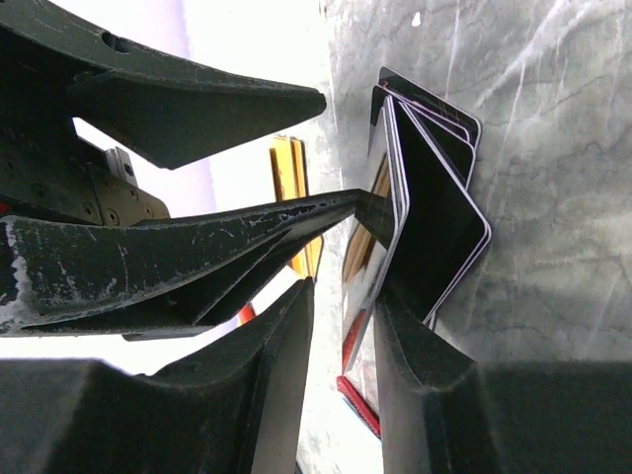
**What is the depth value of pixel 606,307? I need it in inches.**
3 in.

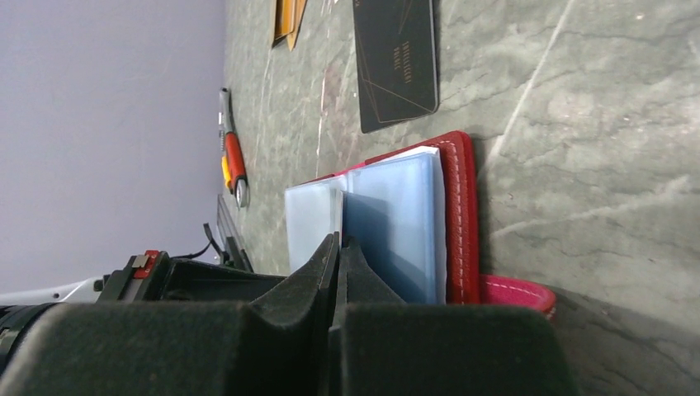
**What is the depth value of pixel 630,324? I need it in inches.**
3 in.

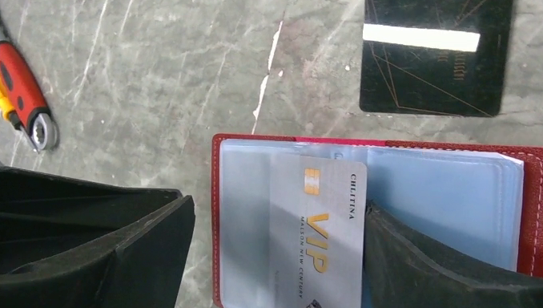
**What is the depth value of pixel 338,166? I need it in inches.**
6 in.

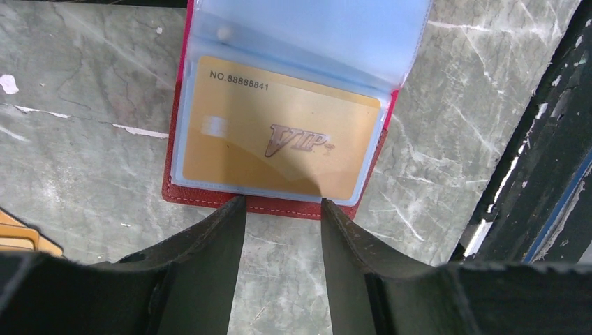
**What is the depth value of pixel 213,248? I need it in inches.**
4 in.

